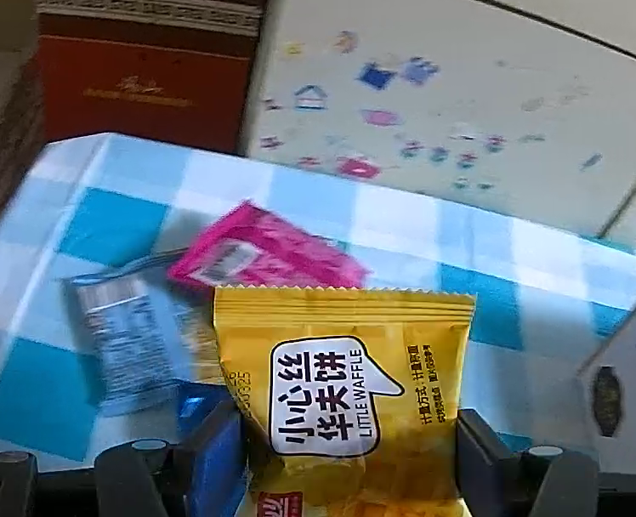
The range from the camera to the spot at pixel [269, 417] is 14 cm.
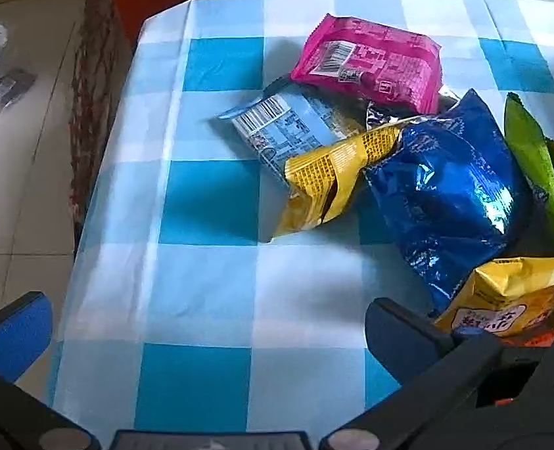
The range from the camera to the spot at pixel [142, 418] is 22 cm.
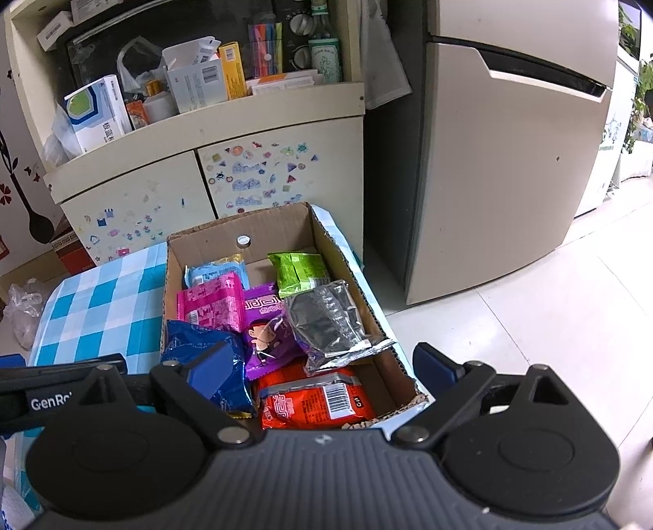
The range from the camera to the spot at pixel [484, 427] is 5 cm.
